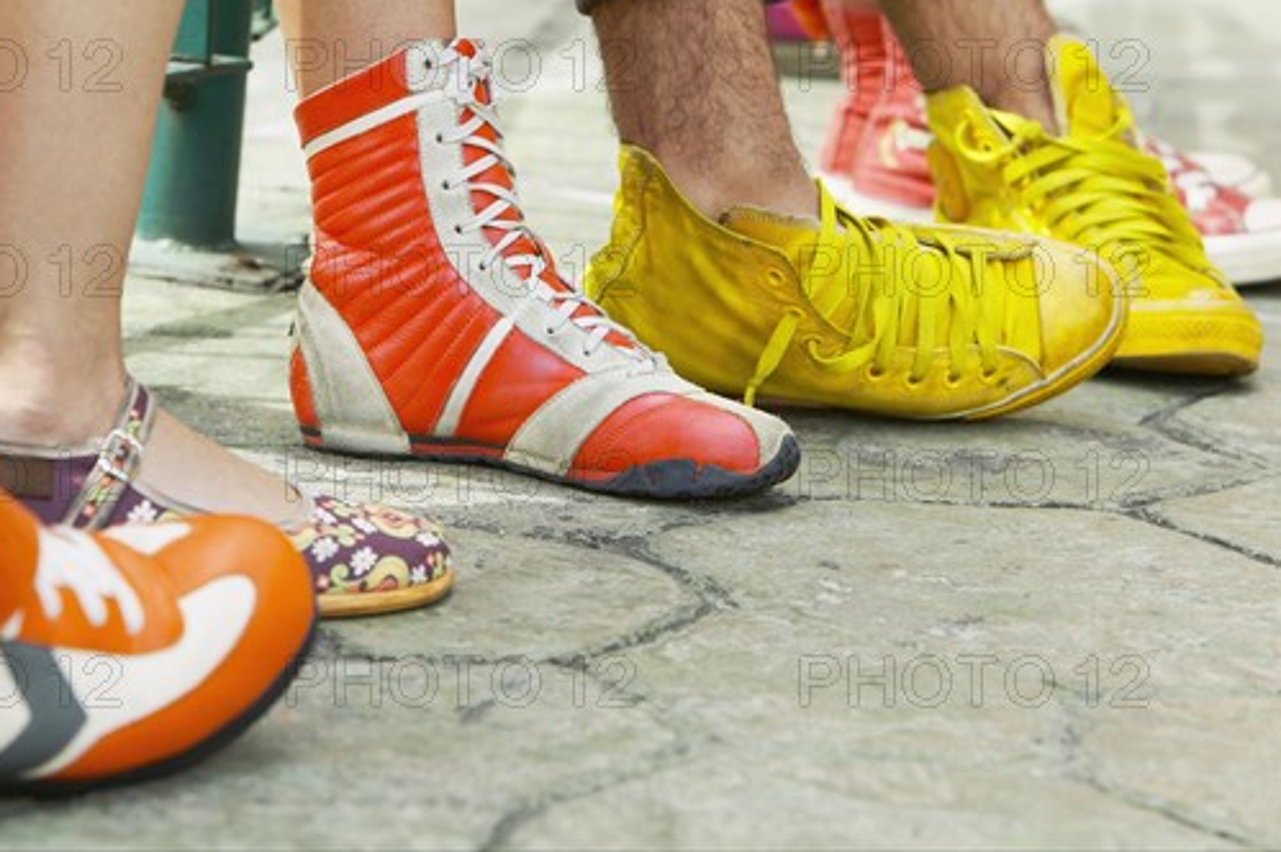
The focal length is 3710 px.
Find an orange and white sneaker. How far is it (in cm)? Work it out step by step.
Location: (481, 311)
Endpoints: (296, 111), (666, 496)
Span in the image = √((666 − 296)² + (496 − 111)²) = 534 px
Actual span ≈ 25.0 cm
Distance = focal length × actual span / span in the image = 3710 × 25.0 / 534 = 173.7 cm
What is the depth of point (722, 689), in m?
1.47
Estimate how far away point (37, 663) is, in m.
1.32
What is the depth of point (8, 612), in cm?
131.2
